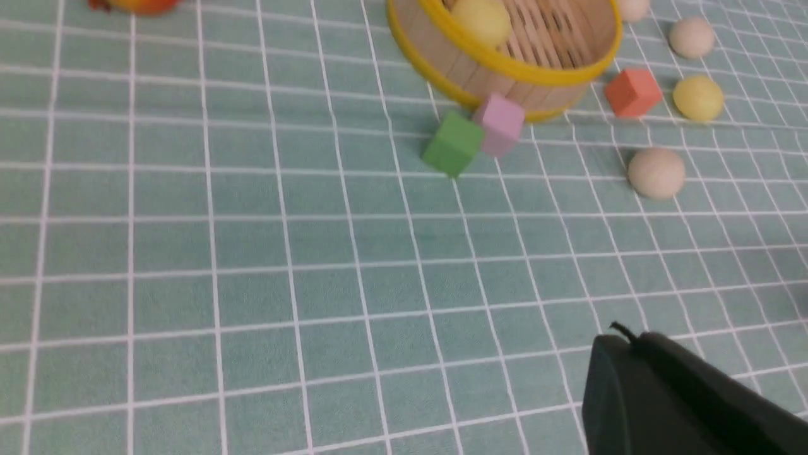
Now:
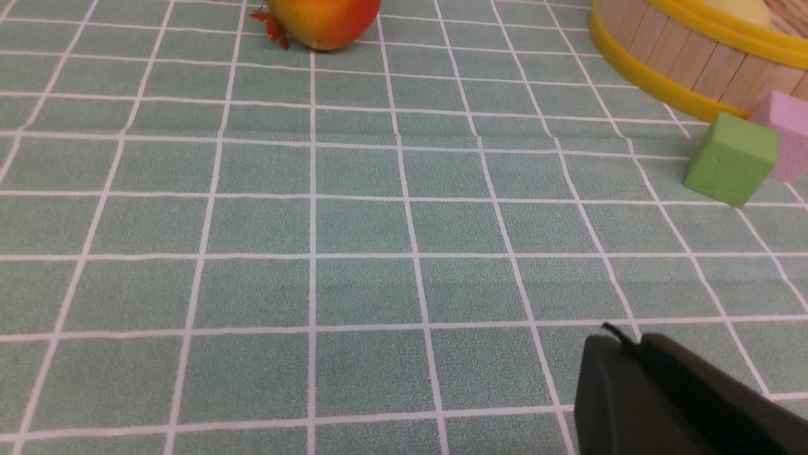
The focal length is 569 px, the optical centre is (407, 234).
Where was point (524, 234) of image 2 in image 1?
[296, 199]
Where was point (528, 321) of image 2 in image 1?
[287, 266]
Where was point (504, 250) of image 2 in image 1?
[279, 212]
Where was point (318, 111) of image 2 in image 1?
[137, 83]
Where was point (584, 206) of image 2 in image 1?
[345, 176]
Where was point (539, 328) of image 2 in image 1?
[294, 271]
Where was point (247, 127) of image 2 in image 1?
[73, 99]
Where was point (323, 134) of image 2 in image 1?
[140, 108]
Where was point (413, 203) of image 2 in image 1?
[213, 174]
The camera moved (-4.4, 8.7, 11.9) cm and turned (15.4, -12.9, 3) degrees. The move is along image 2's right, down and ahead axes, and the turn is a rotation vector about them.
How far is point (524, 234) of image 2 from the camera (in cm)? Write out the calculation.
Same point in image 1: (296, 199)
Lens distortion: small
Corrected for the turn = (296, 199) rotated by (-15.4, 12.9, -3) degrees = (428, 356)
Shift in y = 356 - 234 = 122 px
Pixels from centre = 356 - 234 = 122 px
Depth = (focal length * move down - pixels from centre * move ahead) / shift = (569 * 8.7 - 122 * 11.9) / 122 = (4950.3 - 1451.8) / 122 = 3498.5 / 122 = 28.7 cm
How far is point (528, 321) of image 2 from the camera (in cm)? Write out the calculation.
Same point in image 1: (287, 266)
Lens distortion: small
Corrected for the turn = (287, 266) rotated by (-15.4, 12.9, -3) degrees = (421, 427)
Shift in x = 421 - 528 = -107 px
Pixels from centre = 421 - 407 = 14 px
Depth = (focal length * move right - pixels from centre * move ahead) / shift = (569 * (-4.4) - 14 * 11.9) / (-107) = (-2503.6 - 166.6) / (-107) = -2670.2 / (-107) = 25.0 cm
